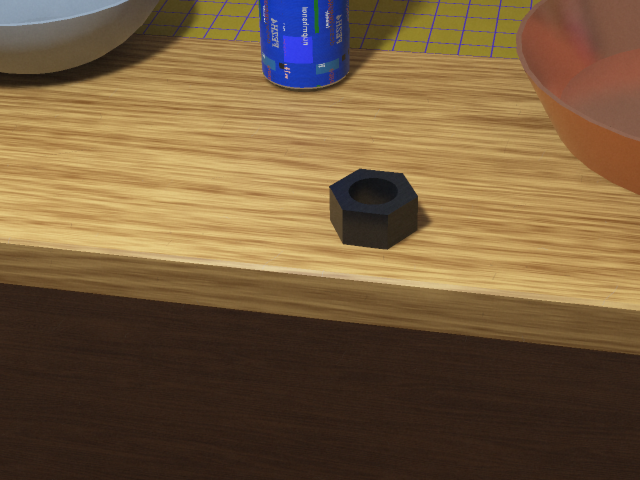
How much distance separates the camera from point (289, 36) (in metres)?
0.704

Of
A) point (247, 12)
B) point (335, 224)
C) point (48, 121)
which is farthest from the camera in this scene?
point (247, 12)

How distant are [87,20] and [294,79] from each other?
123 mm

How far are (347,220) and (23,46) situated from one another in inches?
9.25

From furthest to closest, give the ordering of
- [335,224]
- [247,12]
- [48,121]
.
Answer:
1. [247,12]
2. [48,121]
3. [335,224]

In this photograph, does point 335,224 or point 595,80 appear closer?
point 335,224

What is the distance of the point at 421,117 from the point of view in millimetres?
699

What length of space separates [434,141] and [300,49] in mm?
98

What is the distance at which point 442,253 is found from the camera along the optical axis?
590mm

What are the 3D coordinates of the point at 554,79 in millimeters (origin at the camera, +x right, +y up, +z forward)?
(135, 92, 706)

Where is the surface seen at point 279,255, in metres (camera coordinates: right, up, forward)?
(-0.020, -0.007, 0.591)

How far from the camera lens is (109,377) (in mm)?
1523

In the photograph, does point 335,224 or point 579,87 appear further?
point 579,87

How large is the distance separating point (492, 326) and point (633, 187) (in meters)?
0.115

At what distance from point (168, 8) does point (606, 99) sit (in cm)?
30.5

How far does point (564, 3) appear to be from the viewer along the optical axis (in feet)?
2.389

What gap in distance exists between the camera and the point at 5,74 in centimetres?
75.5

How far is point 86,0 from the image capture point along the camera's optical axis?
2.689 feet

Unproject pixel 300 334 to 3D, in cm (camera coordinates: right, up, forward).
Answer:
(-2.5, -12.2, 158.4)

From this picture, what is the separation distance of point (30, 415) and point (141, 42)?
31.33 inches

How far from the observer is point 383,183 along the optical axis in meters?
0.609

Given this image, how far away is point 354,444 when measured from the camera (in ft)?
4.649

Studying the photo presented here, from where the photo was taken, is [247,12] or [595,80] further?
[247,12]
